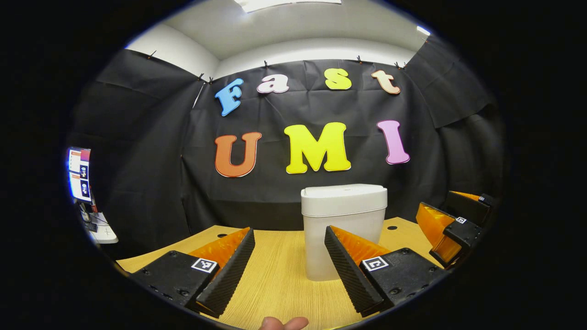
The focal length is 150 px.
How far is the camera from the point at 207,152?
81.6cm

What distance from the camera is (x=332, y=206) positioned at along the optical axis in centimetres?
25.8

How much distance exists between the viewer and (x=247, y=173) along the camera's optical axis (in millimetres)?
785

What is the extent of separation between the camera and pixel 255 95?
860 millimetres

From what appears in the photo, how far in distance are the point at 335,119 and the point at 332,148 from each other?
20.8 centimetres

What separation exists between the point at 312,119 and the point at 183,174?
0.911 metres

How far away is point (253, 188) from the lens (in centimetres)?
76.5

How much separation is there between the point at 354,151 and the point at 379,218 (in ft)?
1.842

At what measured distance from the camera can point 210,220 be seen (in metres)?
0.775

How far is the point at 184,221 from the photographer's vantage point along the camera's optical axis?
0.733 meters

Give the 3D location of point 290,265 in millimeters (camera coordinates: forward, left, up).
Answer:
(373, 1, -349)

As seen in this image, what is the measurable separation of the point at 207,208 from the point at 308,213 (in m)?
0.775

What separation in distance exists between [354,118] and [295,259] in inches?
33.65

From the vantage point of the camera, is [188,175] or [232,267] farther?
[188,175]

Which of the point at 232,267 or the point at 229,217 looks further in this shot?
the point at 229,217

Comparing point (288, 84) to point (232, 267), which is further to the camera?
point (288, 84)

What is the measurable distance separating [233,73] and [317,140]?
973 millimetres

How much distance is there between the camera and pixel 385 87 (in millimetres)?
739

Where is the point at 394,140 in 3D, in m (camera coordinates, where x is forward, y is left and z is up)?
(0.690, -0.600, 0.187)

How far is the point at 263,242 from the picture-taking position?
0.566 m

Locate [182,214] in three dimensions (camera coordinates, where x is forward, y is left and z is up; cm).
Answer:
(73.5, 72.2, -34.7)
